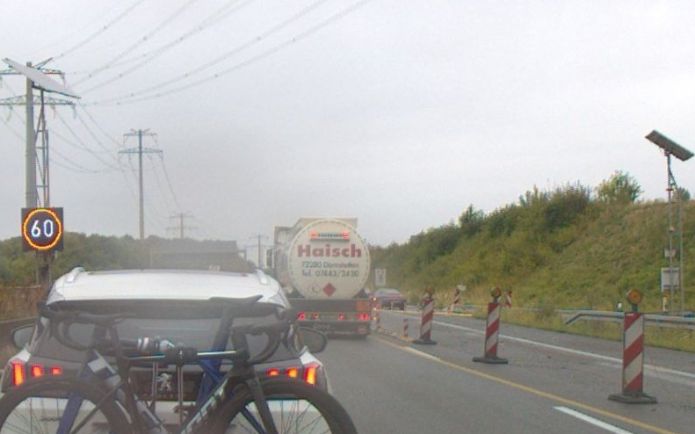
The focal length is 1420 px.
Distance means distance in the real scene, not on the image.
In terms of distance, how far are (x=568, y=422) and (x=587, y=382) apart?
24.0 ft

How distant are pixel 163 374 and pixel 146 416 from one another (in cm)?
25

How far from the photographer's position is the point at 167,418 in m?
6.56

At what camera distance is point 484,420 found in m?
16.4

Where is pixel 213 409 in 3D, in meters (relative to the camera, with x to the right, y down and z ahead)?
(-0.55, 0.76, 5.84)

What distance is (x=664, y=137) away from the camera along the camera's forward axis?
156 feet

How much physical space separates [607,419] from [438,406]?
8.08 feet

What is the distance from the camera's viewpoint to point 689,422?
16.7 metres

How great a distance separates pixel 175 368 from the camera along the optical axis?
6158 mm

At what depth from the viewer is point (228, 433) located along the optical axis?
6539 mm

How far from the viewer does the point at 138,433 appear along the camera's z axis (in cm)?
641

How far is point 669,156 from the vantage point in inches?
1913

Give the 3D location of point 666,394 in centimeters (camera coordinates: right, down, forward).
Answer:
(458, 244, 2092)

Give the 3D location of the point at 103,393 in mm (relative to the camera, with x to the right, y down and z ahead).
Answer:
(-1036, 712, 5936)

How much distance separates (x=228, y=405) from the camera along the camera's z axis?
596 cm
